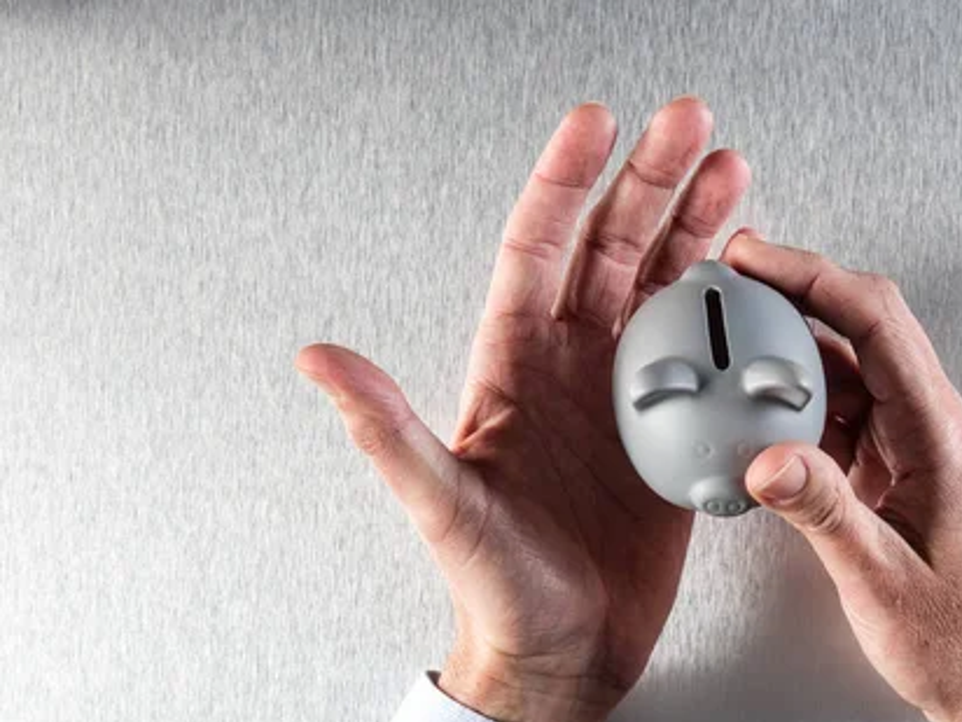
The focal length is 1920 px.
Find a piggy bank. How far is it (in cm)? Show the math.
Pixel: (715, 386)
Opposite edges: (680, 505), (746, 276)
Size in pixels = sqrt((746 - 680)^2 + (505 - 276)^2) = 238 px
Physical size ≈ 7.3 cm
Distance from the camera = focal length * physical size / size in pixels = 1920 * 7.3 / 238 = 58.9 cm
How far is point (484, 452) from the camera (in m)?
0.66
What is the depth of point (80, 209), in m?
0.71
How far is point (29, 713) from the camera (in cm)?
70.5
